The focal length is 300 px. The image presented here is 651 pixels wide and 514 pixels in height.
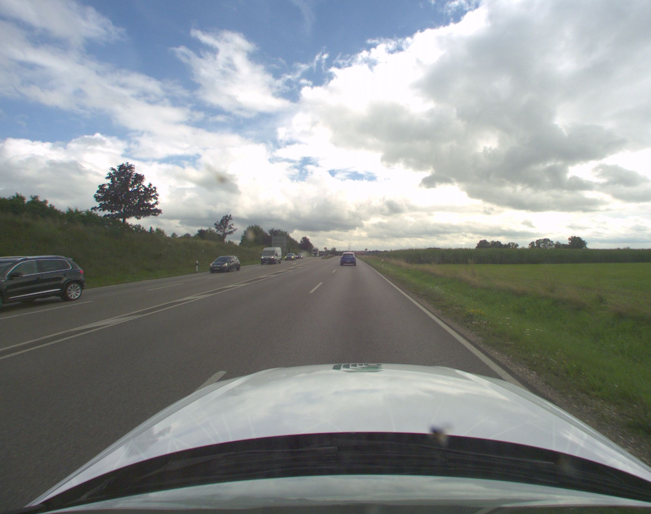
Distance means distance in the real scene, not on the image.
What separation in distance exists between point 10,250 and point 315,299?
19.0m

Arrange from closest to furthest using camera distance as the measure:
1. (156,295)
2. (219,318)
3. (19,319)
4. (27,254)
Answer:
(219,318) → (19,319) → (156,295) → (27,254)

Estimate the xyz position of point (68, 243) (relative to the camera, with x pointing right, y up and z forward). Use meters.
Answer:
(-18.16, 0.99, 23.36)

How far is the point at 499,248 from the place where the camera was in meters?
48.6

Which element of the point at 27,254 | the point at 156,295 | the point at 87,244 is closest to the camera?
the point at 156,295

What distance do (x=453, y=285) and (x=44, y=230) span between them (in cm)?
2807

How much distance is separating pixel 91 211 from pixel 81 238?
9592mm

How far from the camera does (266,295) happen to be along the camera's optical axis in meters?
11.3

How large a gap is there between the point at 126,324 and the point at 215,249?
137 ft

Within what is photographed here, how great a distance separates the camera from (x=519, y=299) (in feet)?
29.6

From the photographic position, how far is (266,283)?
622 inches

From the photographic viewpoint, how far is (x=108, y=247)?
26.3 meters

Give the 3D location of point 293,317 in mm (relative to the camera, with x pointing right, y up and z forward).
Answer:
(-718, -1426, 7311)

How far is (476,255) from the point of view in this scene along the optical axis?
4220 centimetres

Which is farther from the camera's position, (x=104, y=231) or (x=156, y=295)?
(x=104, y=231)

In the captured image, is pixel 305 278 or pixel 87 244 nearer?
pixel 305 278

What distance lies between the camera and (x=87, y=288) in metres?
12.7

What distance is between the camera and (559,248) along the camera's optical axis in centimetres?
4745

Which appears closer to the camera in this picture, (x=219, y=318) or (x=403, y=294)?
(x=219, y=318)

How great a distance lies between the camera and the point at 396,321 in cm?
655

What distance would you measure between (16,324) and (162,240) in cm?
3092

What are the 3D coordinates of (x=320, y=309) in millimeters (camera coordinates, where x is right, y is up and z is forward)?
(-82, -1408, 8170)

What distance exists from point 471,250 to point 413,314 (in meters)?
44.1
